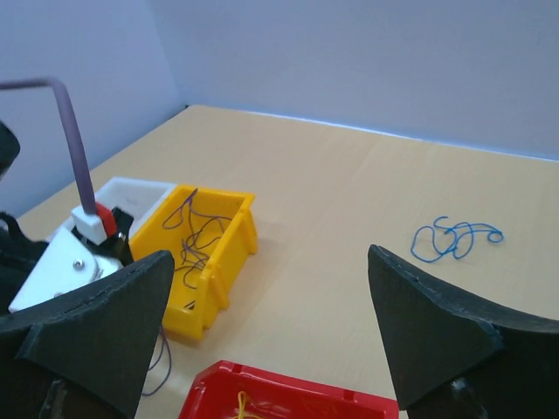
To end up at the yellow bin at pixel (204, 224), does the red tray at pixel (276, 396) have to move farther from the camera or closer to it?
farther
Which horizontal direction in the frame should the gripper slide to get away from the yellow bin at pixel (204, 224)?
right
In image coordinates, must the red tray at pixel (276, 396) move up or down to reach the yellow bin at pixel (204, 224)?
up
